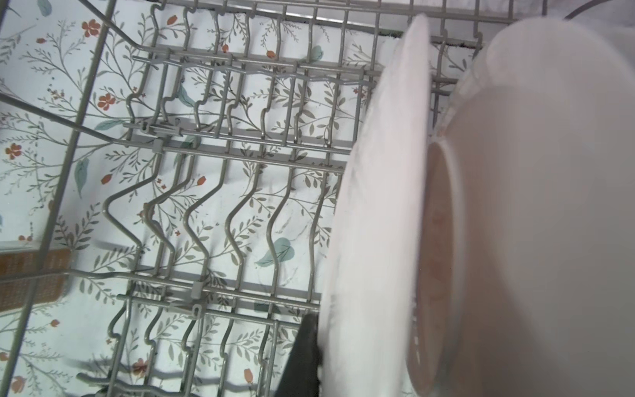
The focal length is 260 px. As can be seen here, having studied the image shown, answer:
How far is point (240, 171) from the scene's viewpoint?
0.740ft

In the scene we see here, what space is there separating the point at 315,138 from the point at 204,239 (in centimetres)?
12.1

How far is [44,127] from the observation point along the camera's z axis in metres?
0.247

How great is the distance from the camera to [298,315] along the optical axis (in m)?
0.209

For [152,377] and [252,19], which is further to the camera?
[252,19]

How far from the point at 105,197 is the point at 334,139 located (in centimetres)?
20.4

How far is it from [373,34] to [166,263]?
256 millimetres

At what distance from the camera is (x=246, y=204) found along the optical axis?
222 mm

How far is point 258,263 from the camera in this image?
0.709 ft

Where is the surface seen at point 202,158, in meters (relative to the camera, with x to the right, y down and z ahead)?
(-0.100, -0.033, 0.230)

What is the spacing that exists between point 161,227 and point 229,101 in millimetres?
116

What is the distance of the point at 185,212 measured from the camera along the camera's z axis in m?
0.211

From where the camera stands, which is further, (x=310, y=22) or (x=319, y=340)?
(x=310, y=22)

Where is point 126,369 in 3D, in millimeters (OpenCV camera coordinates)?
(-147, 123, 217)

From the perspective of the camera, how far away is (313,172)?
8.61 inches

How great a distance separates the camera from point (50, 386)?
8.77 inches

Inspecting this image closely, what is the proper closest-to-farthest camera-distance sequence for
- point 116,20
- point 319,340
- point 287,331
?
point 319,340
point 287,331
point 116,20
